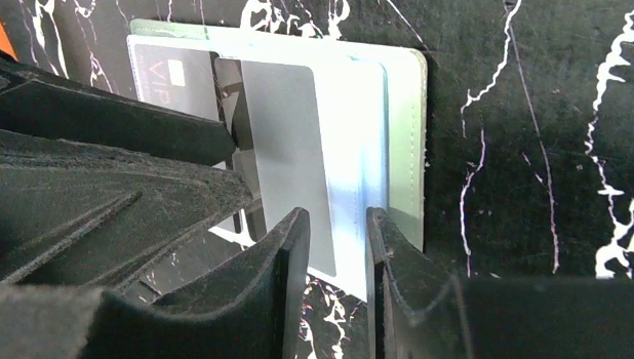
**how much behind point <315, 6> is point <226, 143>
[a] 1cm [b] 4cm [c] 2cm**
[b] 4cm

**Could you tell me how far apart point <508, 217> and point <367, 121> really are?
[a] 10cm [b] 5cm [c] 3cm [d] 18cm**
[b] 5cm

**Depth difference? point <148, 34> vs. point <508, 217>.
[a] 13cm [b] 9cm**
[b] 9cm

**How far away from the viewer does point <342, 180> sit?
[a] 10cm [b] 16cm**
[b] 16cm

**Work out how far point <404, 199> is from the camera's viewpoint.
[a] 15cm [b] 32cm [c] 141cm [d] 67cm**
[a] 15cm

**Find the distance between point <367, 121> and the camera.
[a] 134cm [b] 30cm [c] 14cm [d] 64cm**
[c] 14cm

